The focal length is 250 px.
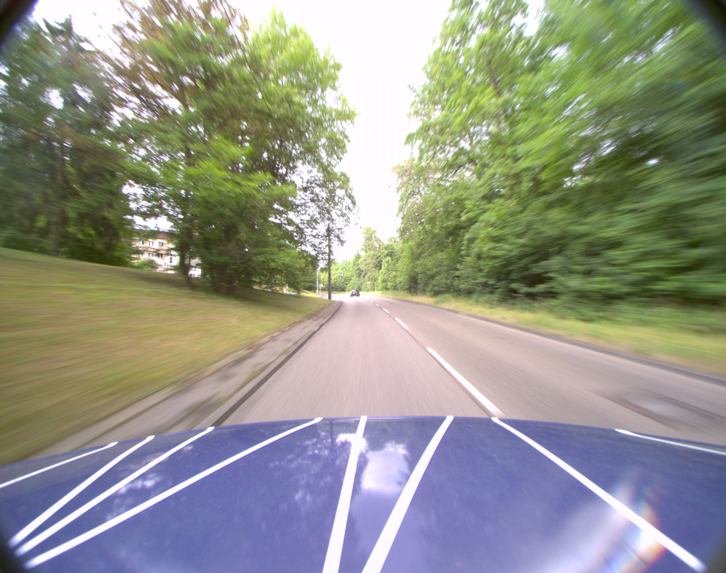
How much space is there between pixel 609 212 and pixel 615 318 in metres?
3.06

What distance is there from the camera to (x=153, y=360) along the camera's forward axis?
190 inches

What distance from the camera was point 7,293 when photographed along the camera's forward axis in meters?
5.69

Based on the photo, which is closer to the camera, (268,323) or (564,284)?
(564,284)

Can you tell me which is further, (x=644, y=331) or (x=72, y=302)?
(x=72, y=302)

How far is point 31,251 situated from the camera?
16695 millimetres

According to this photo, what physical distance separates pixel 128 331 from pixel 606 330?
11547mm

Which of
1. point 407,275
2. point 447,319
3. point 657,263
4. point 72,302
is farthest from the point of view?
point 407,275

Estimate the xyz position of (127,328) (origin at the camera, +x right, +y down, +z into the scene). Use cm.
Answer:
(-549, 91, 591)

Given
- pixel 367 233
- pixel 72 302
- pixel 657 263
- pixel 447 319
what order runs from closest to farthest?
pixel 657 263, pixel 72 302, pixel 447 319, pixel 367 233

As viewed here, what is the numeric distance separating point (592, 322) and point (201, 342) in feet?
33.8

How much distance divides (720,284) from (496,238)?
19.6 feet

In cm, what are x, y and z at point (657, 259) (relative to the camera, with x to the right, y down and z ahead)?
(638, -65, 555)

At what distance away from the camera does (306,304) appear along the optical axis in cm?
1968

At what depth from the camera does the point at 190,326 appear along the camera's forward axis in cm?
737

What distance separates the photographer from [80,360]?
4155mm

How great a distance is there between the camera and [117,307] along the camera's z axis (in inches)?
276

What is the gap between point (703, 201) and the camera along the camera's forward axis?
16.0ft

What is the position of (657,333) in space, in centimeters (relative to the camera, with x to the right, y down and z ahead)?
(628, 95, 546)

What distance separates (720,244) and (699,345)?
1.89 metres

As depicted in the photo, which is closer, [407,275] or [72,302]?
[72,302]

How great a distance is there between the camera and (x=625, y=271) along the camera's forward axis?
7159 millimetres

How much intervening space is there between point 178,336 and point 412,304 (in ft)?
60.8
